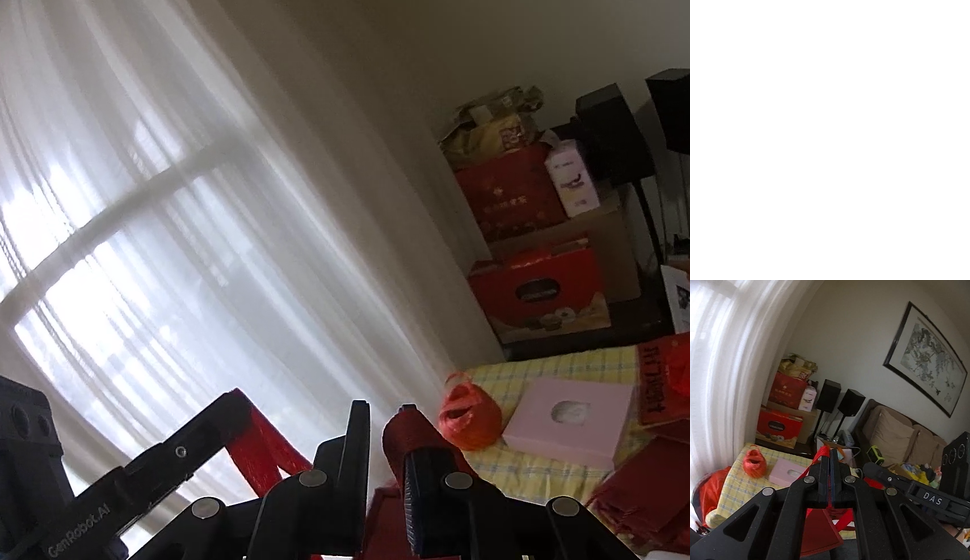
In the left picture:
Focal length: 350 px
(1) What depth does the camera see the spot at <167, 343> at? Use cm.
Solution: 48.9
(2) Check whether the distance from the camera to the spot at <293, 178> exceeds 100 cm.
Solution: no
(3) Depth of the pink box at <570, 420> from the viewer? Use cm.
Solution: 36.2
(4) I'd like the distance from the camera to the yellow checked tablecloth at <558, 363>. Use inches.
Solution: 19.7
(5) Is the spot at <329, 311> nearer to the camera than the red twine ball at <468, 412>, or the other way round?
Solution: red twine ball at <468, 412>
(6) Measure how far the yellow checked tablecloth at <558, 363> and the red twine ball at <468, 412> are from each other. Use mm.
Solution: 198
